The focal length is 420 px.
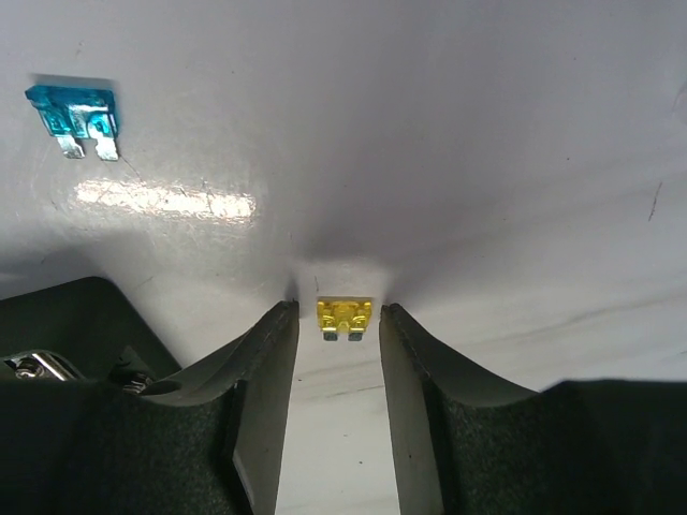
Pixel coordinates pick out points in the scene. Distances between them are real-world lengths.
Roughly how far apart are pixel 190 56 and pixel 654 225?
144 millimetres

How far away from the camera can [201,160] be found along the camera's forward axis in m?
0.116

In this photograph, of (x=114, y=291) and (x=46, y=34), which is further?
(x=114, y=291)

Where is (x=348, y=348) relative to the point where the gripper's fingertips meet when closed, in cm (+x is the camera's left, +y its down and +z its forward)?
(-0.6, 1.6, 1.5)

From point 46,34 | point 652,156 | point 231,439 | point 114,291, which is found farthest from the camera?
point 114,291

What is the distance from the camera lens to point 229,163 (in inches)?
4.61

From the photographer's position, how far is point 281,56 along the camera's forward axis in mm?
101

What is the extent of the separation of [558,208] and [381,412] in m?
0.116

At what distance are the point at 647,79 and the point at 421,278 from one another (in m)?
0.082

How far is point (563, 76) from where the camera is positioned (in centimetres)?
10.5

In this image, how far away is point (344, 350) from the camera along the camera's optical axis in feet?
0.540

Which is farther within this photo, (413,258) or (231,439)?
(413,258)

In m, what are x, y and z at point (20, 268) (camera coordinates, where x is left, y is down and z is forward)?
(0.108, 0.003, 0.138)

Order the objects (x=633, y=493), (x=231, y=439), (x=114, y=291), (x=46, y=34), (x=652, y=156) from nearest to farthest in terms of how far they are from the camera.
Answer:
(x=633, y=493) → (x=231, y=439) → (x=46, y=34) → (x=652, y=156) → (x=114, y=291)

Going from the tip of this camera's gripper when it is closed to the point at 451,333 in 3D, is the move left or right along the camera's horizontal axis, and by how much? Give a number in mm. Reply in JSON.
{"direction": "right", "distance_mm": 46}

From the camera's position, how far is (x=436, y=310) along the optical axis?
0.153 meters

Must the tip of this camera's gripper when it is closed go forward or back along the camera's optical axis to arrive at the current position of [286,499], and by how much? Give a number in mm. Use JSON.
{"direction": "forward", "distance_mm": 93}

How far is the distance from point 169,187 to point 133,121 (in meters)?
0.020

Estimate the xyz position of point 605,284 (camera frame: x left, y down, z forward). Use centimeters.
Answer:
(-9.1, 0.9, 14.7)

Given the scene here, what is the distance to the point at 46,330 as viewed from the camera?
125 mm

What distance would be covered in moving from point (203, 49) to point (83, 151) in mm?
45

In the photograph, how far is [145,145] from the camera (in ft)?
0.372

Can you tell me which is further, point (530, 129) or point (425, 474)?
point (530, 129)

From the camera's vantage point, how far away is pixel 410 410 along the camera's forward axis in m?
0.083

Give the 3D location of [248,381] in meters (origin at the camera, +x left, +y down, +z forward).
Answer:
(0.018, 0.022, 0.076)

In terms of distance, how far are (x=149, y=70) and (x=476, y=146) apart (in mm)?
86

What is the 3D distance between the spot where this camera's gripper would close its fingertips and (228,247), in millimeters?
42
